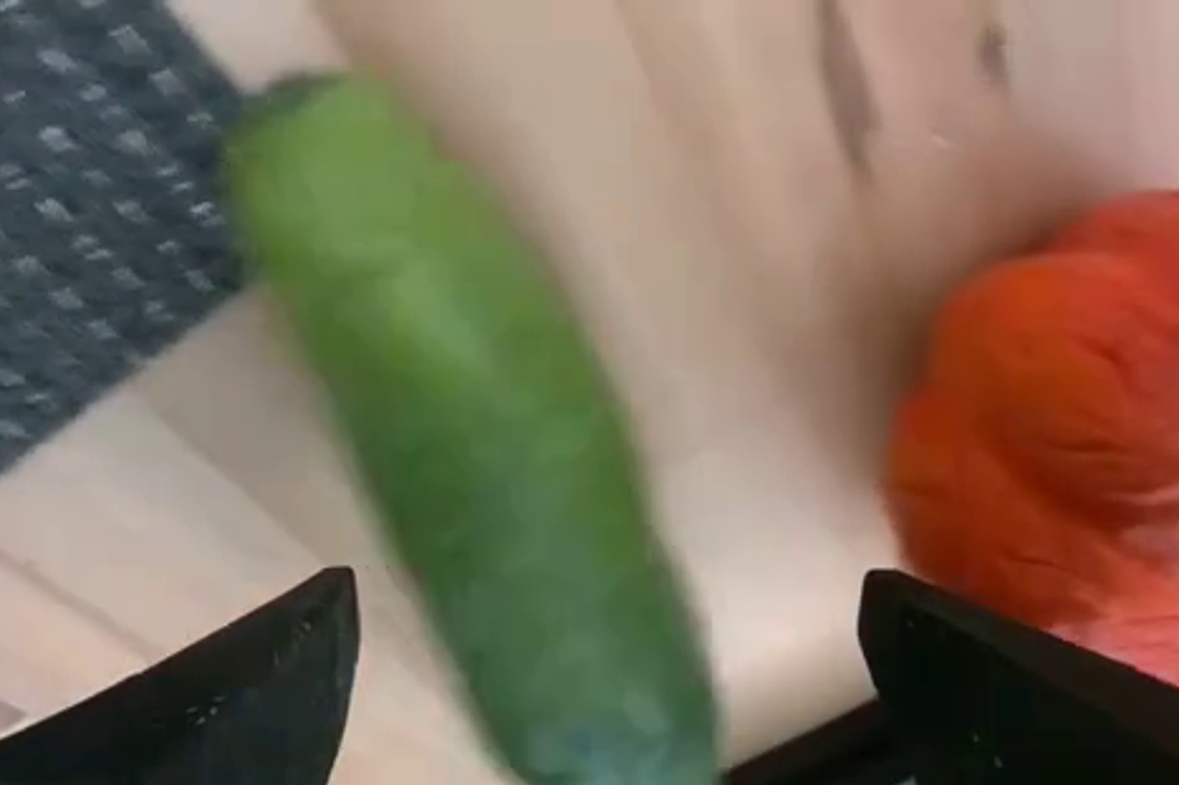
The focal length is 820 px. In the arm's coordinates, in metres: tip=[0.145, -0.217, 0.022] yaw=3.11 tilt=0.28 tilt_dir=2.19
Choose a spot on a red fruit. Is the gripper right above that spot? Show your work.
Red fruit: at (1107, 478)
Spot straight below the gripper: (621, 601)
Offset right in the image ≈ 0.056 m
Offset up in the image ≈ 0.021 m
Image right, in the arm's axes = (cos(yaw), sin(yaw)) = (cos(3.11), sin(3.11)) = (-1.000, 0.032)
Image up, in the arm's axes = (-sin(yaw), cos(yaw)) = (-0.032, -1.000)
Move = offset right · image right + offset up · image up = 0.056 · (-1.000, 0.032) + 0.021 · (-0.032, -1.000) = (-0.057, -0.019) m
New position = tip + move = (0.145, -0.217) + (-0.057, -0.019) = (0.088, -0.236) m
Distance to move = √((-0.057)² + (-0.019)²) = 0.060 m
Lined up (within 0.02 m)? 0.060 ≥ 0.02, so no
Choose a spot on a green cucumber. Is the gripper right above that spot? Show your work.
Green cucumber: at (475, 506)
Spot straight below the gripper: (621, 601)
Offset right in the image ≈ -0.019 m
Offset up in the image ≈ 0.020 m
Image right, in the arm's axes = (cos(yaw), sin(yaw)) = (cos(3.11), sin(3.11)) = (-1.000, 0.032)
Image up, in the arm's axes = (-sin(yaw), cos(yaw)) = (-0.032, -1.000)
Move = offset right · image right + offset up · image up = -0.019 · (-1.000, 0.032) + 0.020 · (-0.032, -1.000) = (0.018, -0.021) m
New position = tip + move = (0.145, -0.217) + (0.018, -0.021) = (0.163, -0.238) m
Distance to move = √(0.018² + (-0.021)²) = 0.028 m
Lined up (within 0.02 m)? 0.028 ≥ 0.02, so no
